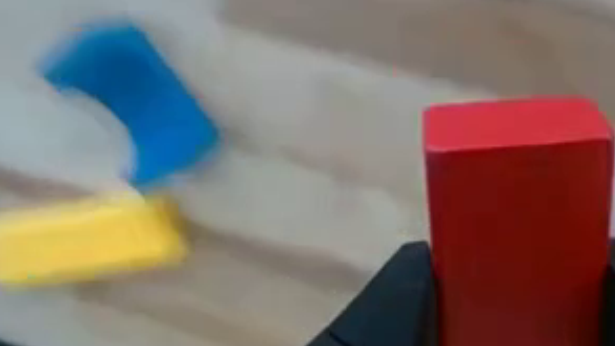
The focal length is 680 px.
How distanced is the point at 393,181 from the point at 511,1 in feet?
0.290

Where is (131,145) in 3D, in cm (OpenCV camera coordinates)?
(-7.5, -1.2, 31.8)

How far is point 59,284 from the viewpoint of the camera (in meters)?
0.354

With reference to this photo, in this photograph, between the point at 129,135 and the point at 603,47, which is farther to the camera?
the point at 129,135

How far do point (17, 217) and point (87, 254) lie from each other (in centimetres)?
3.8

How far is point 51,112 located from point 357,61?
14.1 cm

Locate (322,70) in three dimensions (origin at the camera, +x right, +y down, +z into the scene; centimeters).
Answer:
(0.7, -4.2, 28.1)

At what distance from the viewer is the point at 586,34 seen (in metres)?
0.244

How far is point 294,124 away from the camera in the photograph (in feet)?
0.957

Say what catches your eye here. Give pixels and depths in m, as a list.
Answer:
- red block (517, 279): 0.090 m

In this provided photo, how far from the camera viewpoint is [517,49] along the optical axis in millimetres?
254

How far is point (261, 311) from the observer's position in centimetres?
32.5

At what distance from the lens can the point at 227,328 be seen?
0.334 meters

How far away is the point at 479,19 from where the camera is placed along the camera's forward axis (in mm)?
255

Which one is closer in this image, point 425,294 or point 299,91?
point 425,294

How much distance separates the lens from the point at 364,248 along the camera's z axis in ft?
0.983

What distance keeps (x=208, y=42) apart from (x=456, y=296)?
0.220 metres

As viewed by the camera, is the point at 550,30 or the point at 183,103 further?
the point at 183,103
